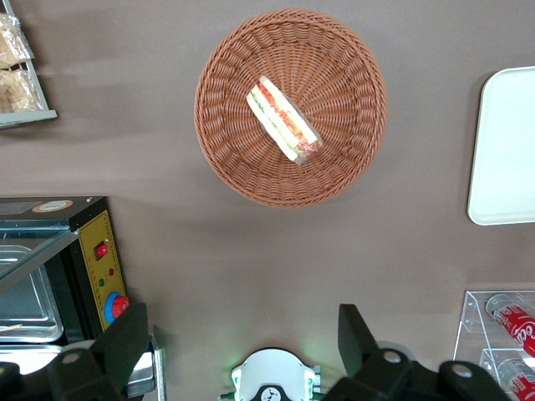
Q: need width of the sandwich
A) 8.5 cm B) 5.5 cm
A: B
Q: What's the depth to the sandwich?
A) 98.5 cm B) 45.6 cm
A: B
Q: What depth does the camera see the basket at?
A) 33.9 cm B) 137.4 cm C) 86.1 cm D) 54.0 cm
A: D
